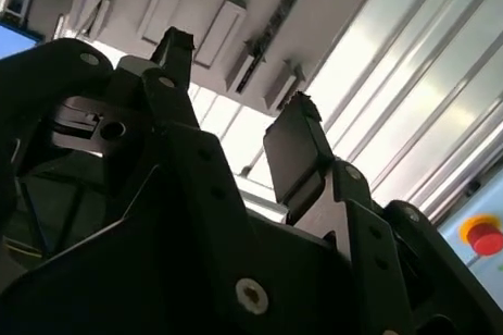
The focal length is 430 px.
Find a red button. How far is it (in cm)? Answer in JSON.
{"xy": [487, 240], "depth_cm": 37.8}
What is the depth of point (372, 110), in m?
0.371
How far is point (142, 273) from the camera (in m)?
0.069
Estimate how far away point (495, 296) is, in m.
0.448
